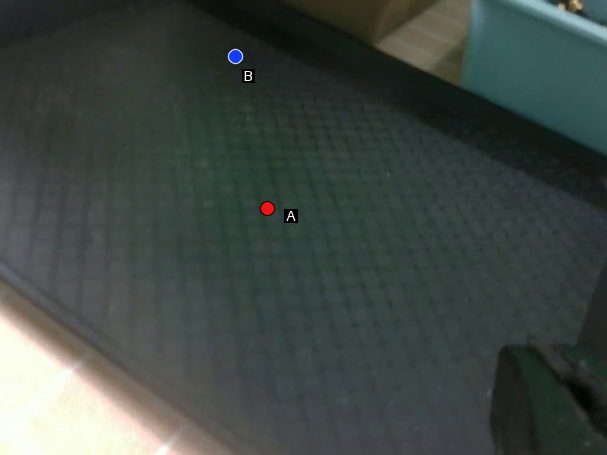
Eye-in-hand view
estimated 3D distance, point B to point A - 0.151 m
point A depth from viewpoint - 0.293 m
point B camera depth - 0.396 m
